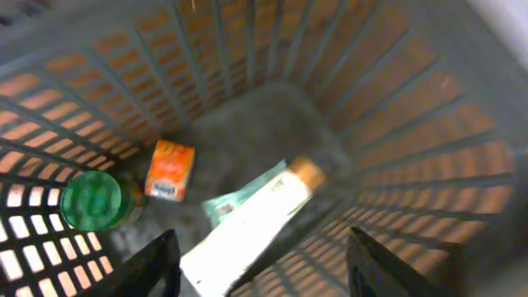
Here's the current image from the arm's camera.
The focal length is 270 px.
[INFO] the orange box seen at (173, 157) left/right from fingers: Left: 0.124 meters
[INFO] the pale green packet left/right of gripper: Left
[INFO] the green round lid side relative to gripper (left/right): Left
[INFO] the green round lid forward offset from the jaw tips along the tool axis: 0.166 meters
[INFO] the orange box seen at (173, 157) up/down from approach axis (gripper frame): Down: 0.099 meters
